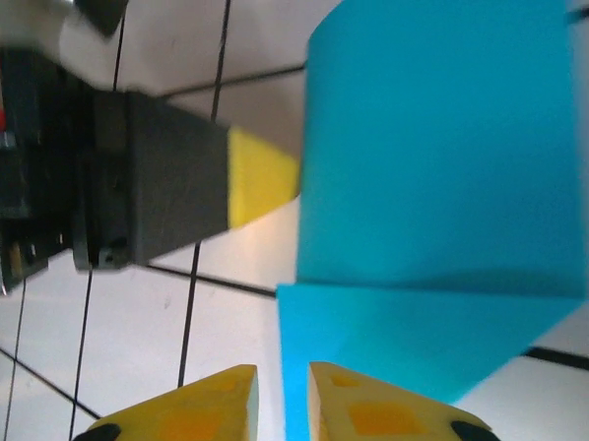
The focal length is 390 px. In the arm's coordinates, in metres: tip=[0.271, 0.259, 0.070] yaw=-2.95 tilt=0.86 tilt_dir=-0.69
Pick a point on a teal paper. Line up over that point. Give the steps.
Teal paper: pixel (432, 344)
Spot straight below the gripper: (368, 358)
Gap right in the picture: about 0.021 m
Gap up in the picture: about 0.005 m
Picture right, in the arm's axes = (cos(yaw), sin(yaw)) = (cos(-2.95), sin(-2.95)) = (-0.982, -0.190)
Picture up, in the arm's axes = (-sin(yaw), cos(yaw)) = (0.190, -0.982)
Move = gap right * picture right + gap up * picture up = 0.021 * (-0.982, -0.190) + 0.005 * (0.190, -0.982) = (-0.020, -0.009) m
Target = tip + move = (0.271, 0.259) + (-0.020, -0.009) = (0.251, 0.250) m
Distance to move = sqrt((-0.020)^2 + (-0.009)^2) = 0.022 m
Lined up already (within 0.02 m)? 0.022 >= 0.02, so no
